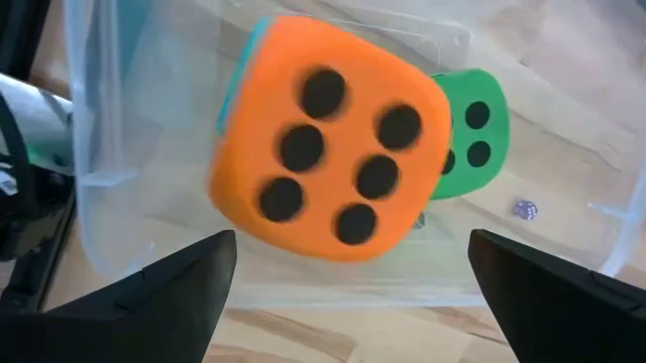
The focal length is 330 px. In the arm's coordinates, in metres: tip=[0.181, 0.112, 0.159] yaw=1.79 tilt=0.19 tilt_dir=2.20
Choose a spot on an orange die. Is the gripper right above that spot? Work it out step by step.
Orange die: pixel (330, 155)
Where the gripper would land: (348, 228)
Offset right in the image ≈ -0.007 m
Offset up in the image ≈ 0.027 m
Image right, in the arm's axes = (cos(yaw), sin(yaw)) = (cos(1.79), sin(1.79)) = (-0.217, 0.976)
Image up, in the arm's axes = (-sin(yaw), cos(yaw)) = (-0.976, -0.217)
Move = offset right * image right + offset up * image up = -0.007 * (-0.217, 0.976) + 0.027 * (-0.976, -0.217) = (-0.025, -0.013) m
Goal = tip + move = (0.181, 0.112) + (-0.025, -0.013) = (0.156, 0.099) m
Distance to move = sqrt((-0.025)^2 + (-0.013)^2) = 0.028 m
Lined up (within 0.02 m)? 0.028 >= 0.02, so no
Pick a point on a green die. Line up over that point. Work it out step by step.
Green die: pixel (476, 155)
Where the gripper would land: (348, 228)
Offset right in the image ≈ 0.105 m
Offset up in the image ≈ 0.008 m
Image right, in the arm's axes = (cos(yaw), sin(yaw)) = (cos(1.79), sin(1.79)) = (-0.217, 0.976)
Image up, in the arm's axes = (-sin(yaw), cos(yaw)) = (-0.976, -0.217)
Move = offset right * image right + offset up * image up = 0.105 * (-0.217, 0.976) + 0.008 * (-0.976, -0.217) = (-0.031, 0.101) m
Goal = tip + move = (0.181, 0.112) + (-0.031, 0.101) = (0.150, 0.213) m
Distance to move = sqrt((-0.031)^2 + 0.101^2) = 0.106 m
Already lined up (within 0.02 m)? 0.106 >= 0.02, so no
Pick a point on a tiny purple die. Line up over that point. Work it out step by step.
Tiny purple die: pixel (526, 210)
Where the gripper would land: (348, 228)
Offset right in the image ≈ 0.229 m
Offset up in the image ≈ -0.067 m, ignoring height (the point only appears above the landing spot because of the viewpoint)
Image right, in the arm's axes = (cos(yaw), sin(yaw)) = (cos(1.79), sin(1.79)) = (-0.217, 0.976)
Image up, in the arm's axes = (-sin(yaw), cos(yaw)) = (-0.976, -0.217)
Move = offset right * image right + offset up * image up = 0.229 * (-0.217, 0.976) + (-0.067) * (-0.976, -0.217) = (0.016, 0.238) m
Goal = tip + move = (0.181, 0.112) + (0.016, 0.238) = (0.197, 0.350) m
Distance to move = sqrt(0.016^2 + 0.238^2) = 0.239 m
Already lined up (within 0.02 m)? 0.239 >= 0.02, so no
